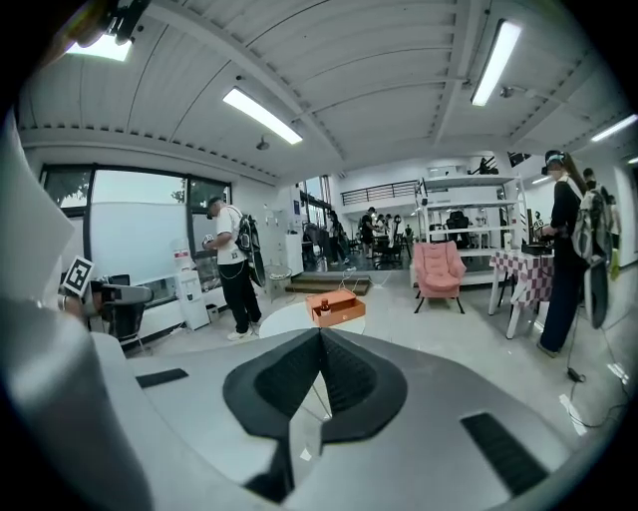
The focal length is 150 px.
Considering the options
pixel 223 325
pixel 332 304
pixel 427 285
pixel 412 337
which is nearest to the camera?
pixel 332 304

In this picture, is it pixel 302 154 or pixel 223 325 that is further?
pixel 302 154

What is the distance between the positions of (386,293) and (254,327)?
2.236 meters

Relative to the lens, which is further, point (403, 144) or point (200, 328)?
point (403, 144)

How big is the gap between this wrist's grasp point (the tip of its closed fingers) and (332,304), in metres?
0.667

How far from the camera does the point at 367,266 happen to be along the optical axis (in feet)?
12.177

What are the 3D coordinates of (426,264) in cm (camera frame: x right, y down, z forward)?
(156.2, 18.3, 197.9)

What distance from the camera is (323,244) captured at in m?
4.950

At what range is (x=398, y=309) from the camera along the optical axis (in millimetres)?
1950

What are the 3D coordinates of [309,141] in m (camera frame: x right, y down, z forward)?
(-0.218, -2.121, 2.492)

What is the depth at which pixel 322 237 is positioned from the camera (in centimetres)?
490.9

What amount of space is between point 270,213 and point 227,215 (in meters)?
1.762

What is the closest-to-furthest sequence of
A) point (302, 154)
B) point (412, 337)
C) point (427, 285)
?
point (412, 337)
point (427, 285)
point (302, 154)

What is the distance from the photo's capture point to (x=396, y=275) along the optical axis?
2.964 metres

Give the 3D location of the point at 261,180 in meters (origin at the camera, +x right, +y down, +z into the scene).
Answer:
(-1.498, -1.833, 3.462)

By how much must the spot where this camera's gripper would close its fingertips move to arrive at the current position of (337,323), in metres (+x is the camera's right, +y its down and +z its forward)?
(0.082, 0.272, 0.544)

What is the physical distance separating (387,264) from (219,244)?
3.392 metres

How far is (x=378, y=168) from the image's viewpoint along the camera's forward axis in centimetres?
590.5

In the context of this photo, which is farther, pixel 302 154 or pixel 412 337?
pixel 302 154

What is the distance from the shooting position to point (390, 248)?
3.133 metres

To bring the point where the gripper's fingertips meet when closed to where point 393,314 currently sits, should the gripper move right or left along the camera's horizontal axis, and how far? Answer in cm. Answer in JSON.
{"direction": "right", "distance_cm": 98.2}

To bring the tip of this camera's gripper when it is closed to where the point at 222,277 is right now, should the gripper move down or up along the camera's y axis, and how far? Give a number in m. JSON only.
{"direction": "down", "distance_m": 0.242}

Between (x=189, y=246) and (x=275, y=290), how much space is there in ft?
6.303

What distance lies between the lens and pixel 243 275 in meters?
1.697

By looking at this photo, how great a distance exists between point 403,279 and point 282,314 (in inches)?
113.73

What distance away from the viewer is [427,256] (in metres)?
2.015

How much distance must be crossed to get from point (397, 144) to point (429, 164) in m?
5.162
